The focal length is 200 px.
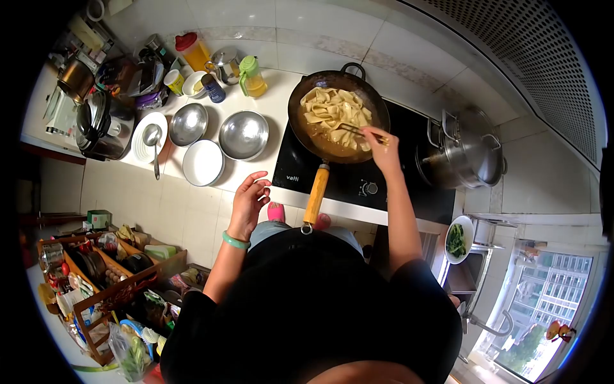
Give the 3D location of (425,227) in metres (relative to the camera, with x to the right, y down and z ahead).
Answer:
(0.489, 0.162, 0.773)

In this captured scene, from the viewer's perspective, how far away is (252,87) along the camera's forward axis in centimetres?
59.4

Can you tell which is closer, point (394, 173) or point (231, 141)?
point (394, 173)

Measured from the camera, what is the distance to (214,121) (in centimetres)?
62.0

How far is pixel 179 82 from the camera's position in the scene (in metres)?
0.537

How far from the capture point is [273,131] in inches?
26.69

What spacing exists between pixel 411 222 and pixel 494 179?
420 mm

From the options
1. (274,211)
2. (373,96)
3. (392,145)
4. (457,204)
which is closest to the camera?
(392,145)

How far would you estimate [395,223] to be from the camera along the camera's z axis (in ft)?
1.409

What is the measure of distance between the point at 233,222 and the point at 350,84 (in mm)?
564

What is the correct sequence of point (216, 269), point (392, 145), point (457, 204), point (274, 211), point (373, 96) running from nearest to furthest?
point (216, 269) → point (392, 145) → point (373, 96) → point (457, 204) → point (274, 211)

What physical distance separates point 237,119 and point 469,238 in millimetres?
1065

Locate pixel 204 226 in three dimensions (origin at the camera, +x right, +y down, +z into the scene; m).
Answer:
(-0.861, 0.267, 1.328)

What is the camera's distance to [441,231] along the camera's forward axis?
72.5 centimetres

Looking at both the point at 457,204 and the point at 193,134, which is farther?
the point at 457,204

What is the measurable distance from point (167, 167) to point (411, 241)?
86.4cm

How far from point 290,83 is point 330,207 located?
1.655ft

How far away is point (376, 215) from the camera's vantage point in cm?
67.5

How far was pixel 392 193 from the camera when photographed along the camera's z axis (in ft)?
1.422

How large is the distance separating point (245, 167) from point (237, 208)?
301 millimetres

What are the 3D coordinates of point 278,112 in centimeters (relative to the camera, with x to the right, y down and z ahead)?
(-15.5, -32.4, 74.7)

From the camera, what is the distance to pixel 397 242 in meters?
0.423

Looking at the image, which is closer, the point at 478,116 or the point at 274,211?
the point at 478,116
